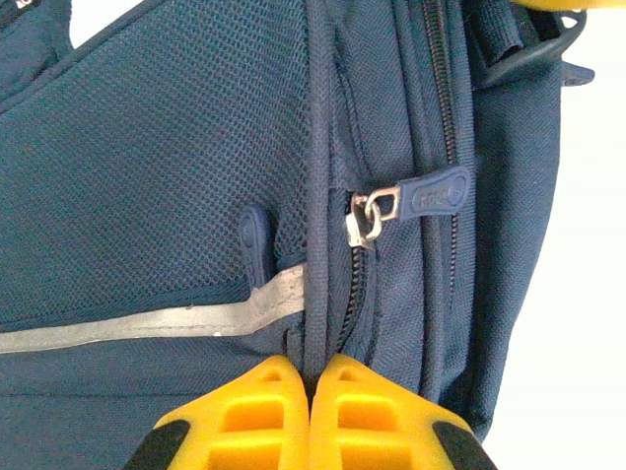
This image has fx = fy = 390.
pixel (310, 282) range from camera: 3.4 inches.
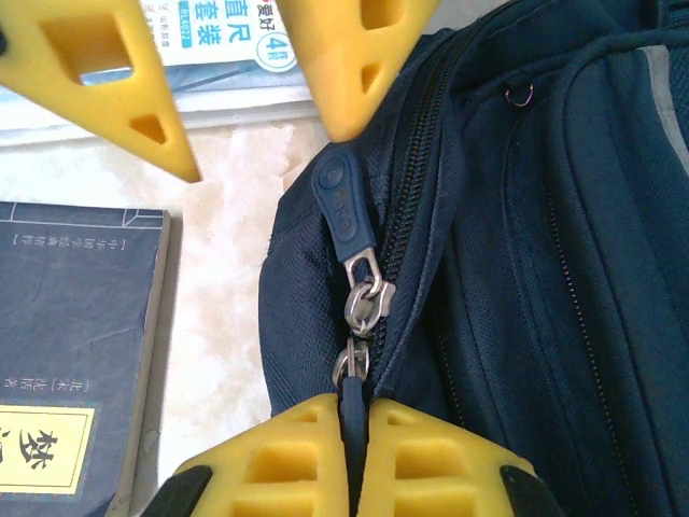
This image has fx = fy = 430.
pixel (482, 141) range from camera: 5.9 inches.
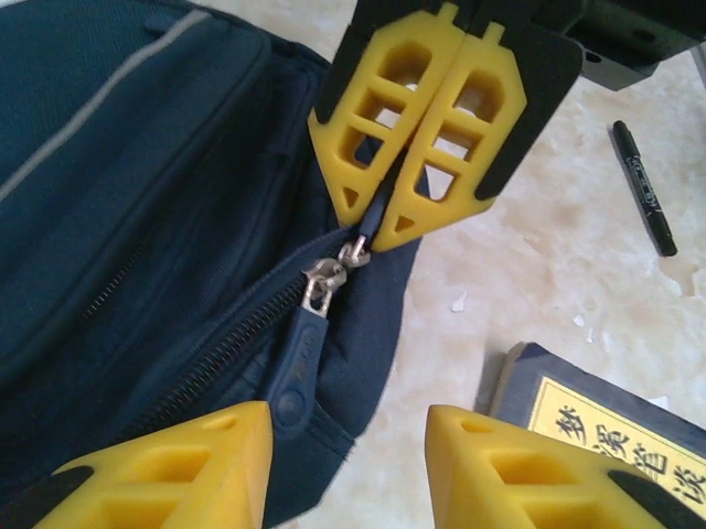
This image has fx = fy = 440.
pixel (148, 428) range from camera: 3.6 inches.
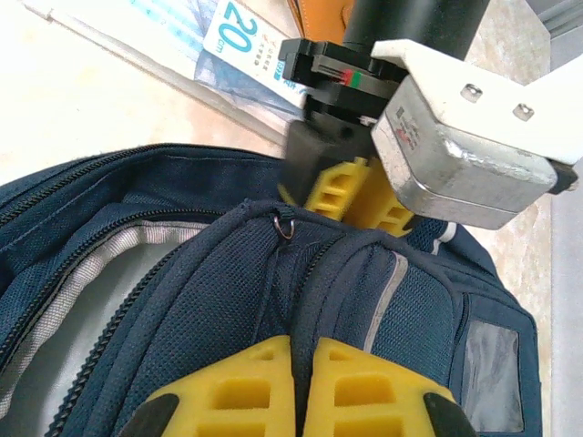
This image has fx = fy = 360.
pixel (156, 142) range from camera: 8.4 inches.
